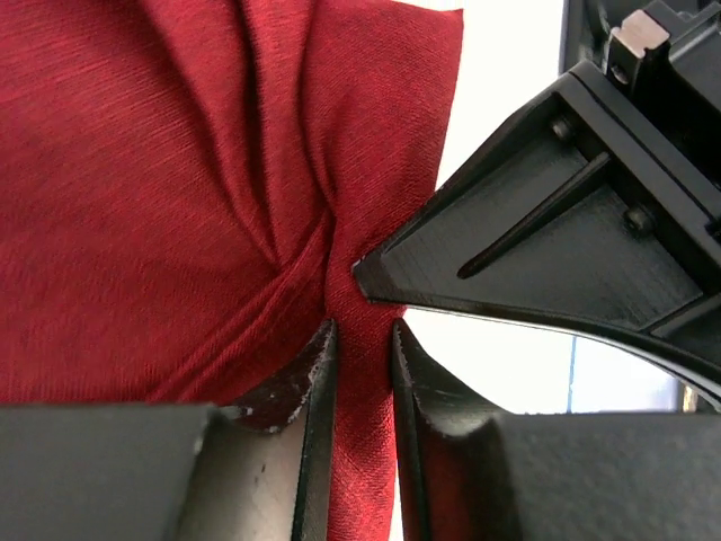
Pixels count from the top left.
From the camera, how far is the napkin at (169,169)? In centimeters, please. Tell me briefly.
Answer: Close to 11.7 cm.
How far does the surface at (319,49) lie from the point of view of this shot? In centimeters, please. Answer in a sentence.
Answer: Its depth is about 14.6 cm.
Estimate depth: the surface at (559,281). In centimeters, please. Tell me briefly.
Answer: 11.0 cm or so.
Depth to the surface at (340,136), please. In centimeters, please. Answer in a sentence.
Answer: The depth is 14.5 cm.
Compute the depth of the surface at (54,72) in camera coordinates. In centimeters, please. Answer in a sentence.
Answer: I'd estimate 9.8 cm.
What is the depth value of the surface at (632,32)? In centimeters, please. Tell me briefly.
Answer: Approximately 9.0 cm.
